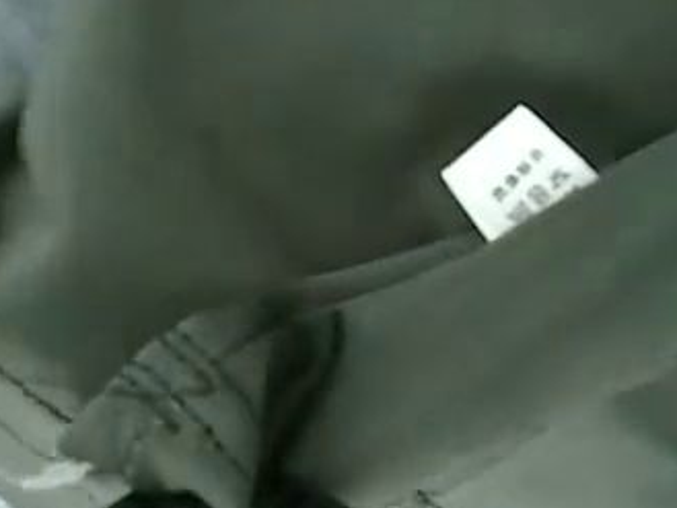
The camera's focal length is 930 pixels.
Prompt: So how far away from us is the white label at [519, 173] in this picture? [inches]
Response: 6 in from the camera.

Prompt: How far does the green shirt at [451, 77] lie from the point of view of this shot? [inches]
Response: I'd estimate 6 in.

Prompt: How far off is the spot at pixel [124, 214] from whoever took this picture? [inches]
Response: It's roughly 6 in from the lens.

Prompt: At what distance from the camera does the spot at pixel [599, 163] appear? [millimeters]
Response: Looks like 154 mm.

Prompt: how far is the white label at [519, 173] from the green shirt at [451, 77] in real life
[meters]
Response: 0.02 m

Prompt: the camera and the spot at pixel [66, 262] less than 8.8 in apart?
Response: yes

